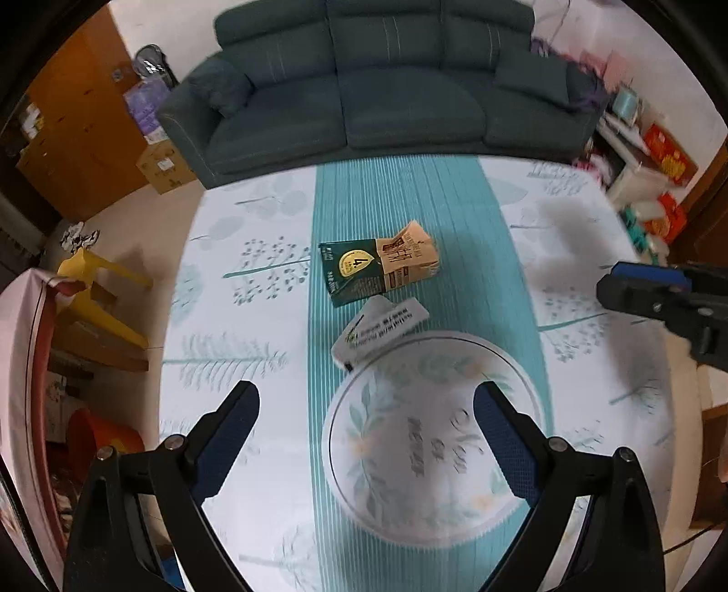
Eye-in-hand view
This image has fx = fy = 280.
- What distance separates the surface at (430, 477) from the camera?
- Somewhere near 203 millimeters.
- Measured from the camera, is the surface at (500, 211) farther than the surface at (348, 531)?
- yep
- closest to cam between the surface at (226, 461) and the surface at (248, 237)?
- The surface at (226, 461) is nearer the lens.
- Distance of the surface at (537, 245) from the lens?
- 277 millimeters, roughly.
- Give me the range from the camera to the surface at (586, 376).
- 217 millimeters from the camera.
